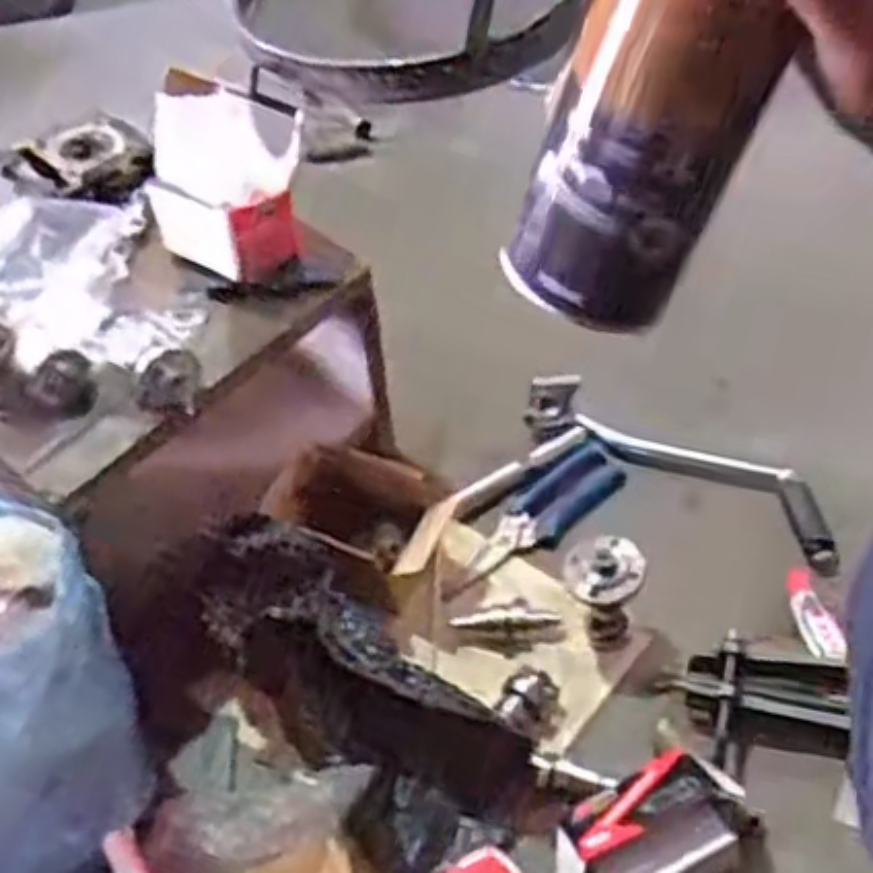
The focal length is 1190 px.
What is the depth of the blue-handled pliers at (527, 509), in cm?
95.1
